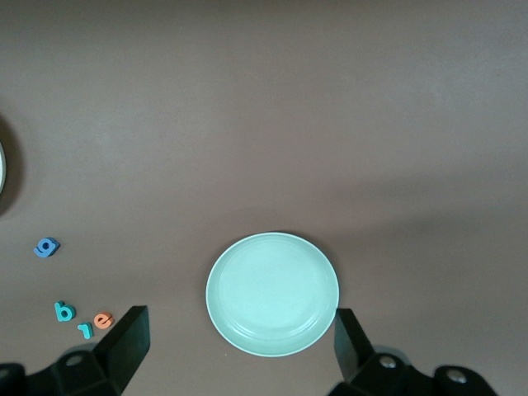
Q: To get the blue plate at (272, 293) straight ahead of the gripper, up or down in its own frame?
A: Move the gripper down.
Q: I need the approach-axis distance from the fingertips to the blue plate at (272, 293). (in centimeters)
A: Around 32.0 cm forward.
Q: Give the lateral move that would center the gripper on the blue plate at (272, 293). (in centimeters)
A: Probably 2.4 cm right.
